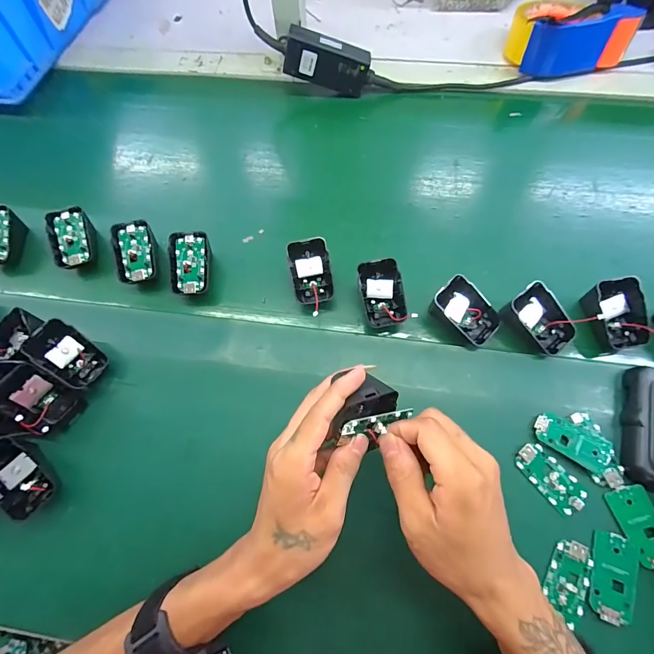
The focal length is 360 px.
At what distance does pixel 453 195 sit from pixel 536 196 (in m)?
0.101

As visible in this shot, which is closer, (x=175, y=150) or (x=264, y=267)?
(x=264, y=267)

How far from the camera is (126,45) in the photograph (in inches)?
23.86

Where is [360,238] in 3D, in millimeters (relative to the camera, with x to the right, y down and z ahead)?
(41, -109, 446)

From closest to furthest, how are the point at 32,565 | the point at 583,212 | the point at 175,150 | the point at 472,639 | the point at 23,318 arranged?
the point at 472,639 < the point at 32,565 < the point at 23,318 < the point at 583,212 < the point at 175,150

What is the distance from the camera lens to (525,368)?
357mm

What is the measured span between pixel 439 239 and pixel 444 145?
15.7cm

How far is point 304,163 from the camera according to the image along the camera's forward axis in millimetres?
486

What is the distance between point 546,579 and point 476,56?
2.239ft

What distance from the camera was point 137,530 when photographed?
32.6 cm

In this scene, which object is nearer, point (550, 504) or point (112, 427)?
point (550, 504)

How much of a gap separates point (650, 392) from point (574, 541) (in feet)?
0.491

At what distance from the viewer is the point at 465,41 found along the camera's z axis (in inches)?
22.54

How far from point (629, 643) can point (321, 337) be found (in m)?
0.353

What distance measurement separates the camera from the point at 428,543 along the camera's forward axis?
0.227 meters

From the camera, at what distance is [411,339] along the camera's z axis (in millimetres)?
385

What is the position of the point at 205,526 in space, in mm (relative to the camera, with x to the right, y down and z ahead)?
(-117, 192, 348)

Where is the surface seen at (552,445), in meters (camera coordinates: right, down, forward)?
(0.206, 0.108, 0.330)

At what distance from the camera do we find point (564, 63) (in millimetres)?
521

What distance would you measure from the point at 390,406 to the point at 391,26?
64.7 centimetres

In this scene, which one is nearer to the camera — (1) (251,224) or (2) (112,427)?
(2) (112,427)

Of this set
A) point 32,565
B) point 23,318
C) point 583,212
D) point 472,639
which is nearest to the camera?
point 472,639

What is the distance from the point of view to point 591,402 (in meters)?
0.347
